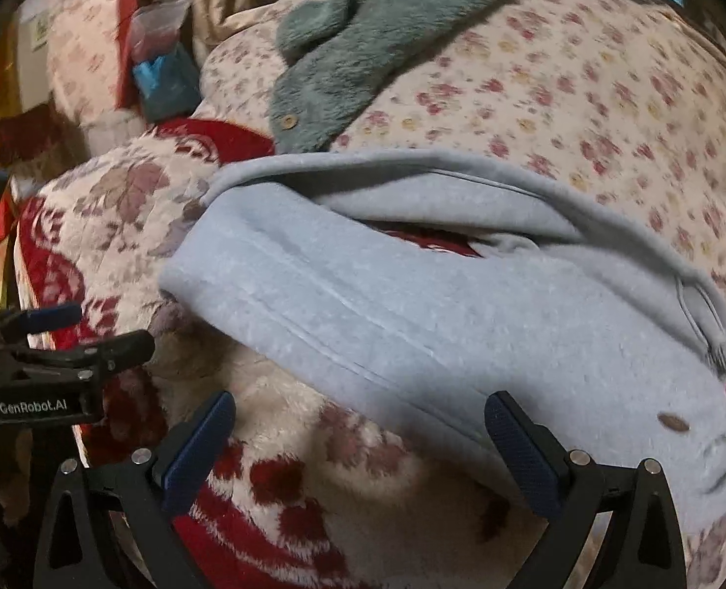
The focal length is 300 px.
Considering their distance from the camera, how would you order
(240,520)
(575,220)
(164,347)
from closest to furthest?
(240,520) < (164,347) < (575,220)

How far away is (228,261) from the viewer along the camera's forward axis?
181 millimetres

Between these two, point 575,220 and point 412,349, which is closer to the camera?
point 412,349

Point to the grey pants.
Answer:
(463,320)

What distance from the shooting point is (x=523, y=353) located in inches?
7.81

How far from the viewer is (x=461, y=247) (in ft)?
1.19

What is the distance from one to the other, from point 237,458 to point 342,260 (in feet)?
0.61

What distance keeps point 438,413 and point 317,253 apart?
7.61 inches

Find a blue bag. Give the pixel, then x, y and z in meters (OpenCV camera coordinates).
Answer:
(166, 82), at (-0.606, -0.668, 0.609)

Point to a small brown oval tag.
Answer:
(673,423)

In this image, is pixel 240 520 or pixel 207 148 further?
pixel 207 148

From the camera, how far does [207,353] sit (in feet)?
0.65

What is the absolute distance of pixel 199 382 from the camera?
185mm

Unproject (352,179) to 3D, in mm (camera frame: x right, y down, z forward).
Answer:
(-12, -138, 342)

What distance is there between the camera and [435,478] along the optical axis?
0.461ft

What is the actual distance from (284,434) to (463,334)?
14.2 centimetres

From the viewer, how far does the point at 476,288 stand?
24.2 cm

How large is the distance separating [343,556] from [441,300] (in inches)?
7.76

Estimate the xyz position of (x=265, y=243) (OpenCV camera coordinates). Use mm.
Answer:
(-70, -37, 209)

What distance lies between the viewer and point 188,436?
0.07 meters
